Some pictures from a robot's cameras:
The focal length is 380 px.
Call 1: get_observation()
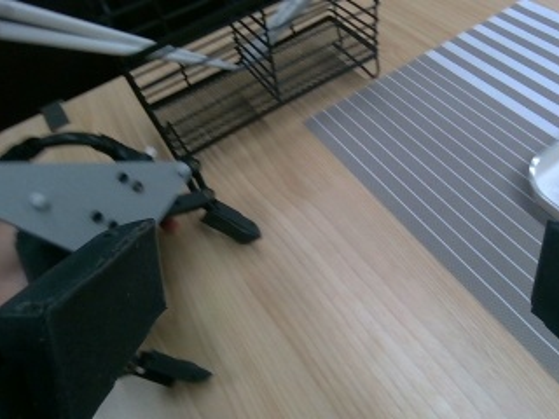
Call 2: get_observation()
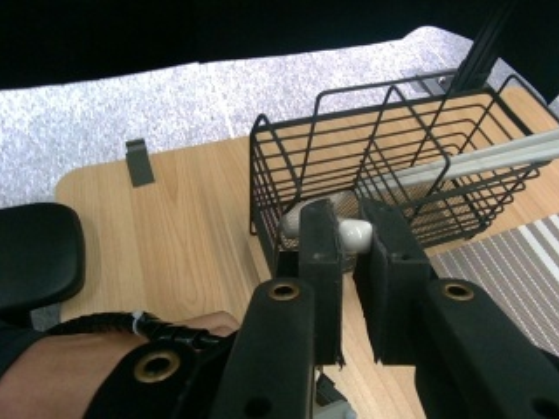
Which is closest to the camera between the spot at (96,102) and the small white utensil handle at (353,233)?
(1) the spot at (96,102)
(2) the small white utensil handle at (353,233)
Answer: (2) the small white utensil handle at (353,233)
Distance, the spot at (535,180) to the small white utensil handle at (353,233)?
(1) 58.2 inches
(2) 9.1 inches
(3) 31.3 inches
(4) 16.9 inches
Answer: (4) 16.9 inches
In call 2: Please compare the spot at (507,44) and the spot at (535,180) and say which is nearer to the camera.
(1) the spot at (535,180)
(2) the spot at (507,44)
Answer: (1) the spot at (535,180)
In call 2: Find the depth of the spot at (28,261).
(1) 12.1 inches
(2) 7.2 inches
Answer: (1) 12.1 inches
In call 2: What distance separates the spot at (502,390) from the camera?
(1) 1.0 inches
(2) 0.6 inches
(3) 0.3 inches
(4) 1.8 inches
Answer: (4) 1.8 inches
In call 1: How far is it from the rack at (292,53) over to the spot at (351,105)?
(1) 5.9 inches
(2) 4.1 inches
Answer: (2) 4.1 inches
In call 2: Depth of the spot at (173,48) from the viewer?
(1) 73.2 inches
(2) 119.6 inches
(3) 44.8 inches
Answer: (3) 44.8 inches
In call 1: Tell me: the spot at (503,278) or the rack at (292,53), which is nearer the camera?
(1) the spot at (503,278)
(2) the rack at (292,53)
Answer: (1) the spot at (503,278)
